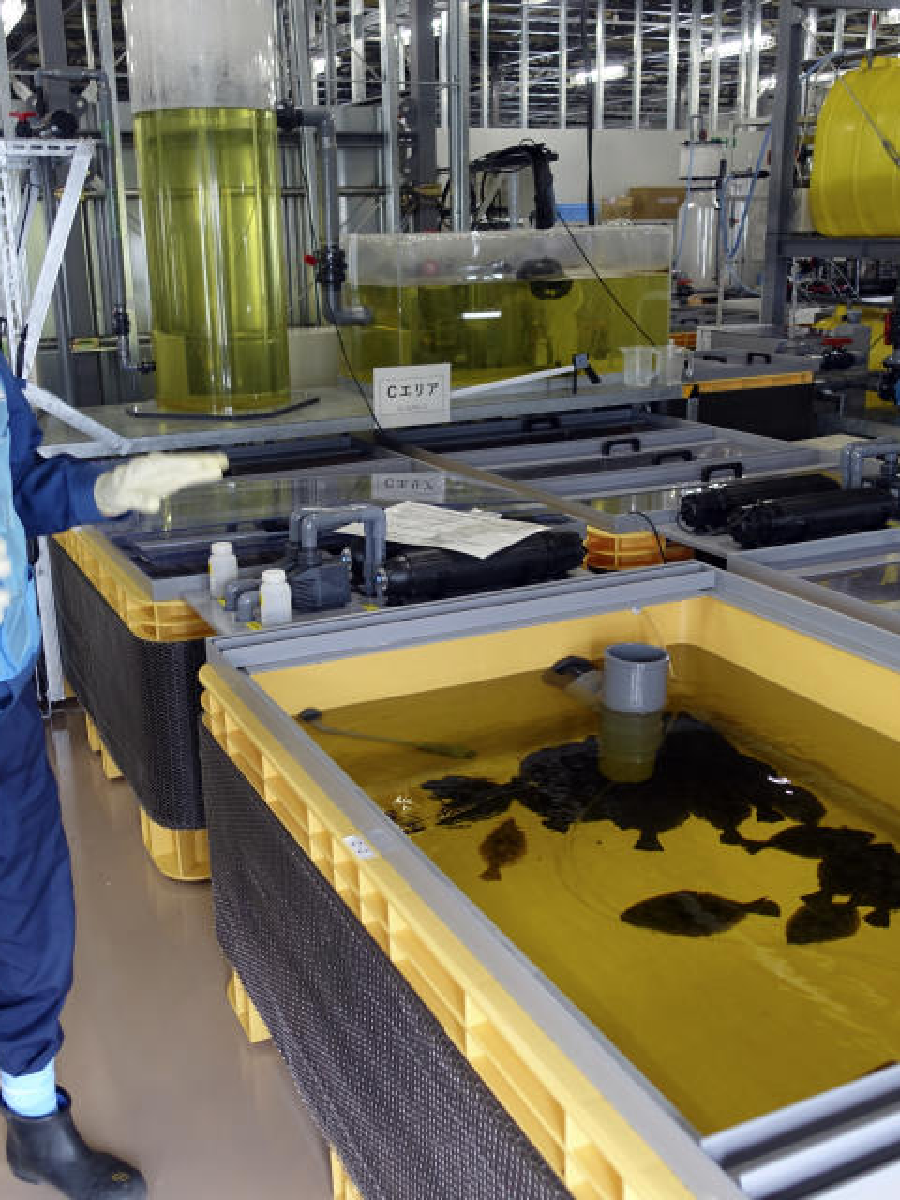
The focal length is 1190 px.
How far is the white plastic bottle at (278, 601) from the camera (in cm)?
191.7
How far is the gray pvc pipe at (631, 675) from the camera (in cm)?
186.3
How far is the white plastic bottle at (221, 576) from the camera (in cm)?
212.7
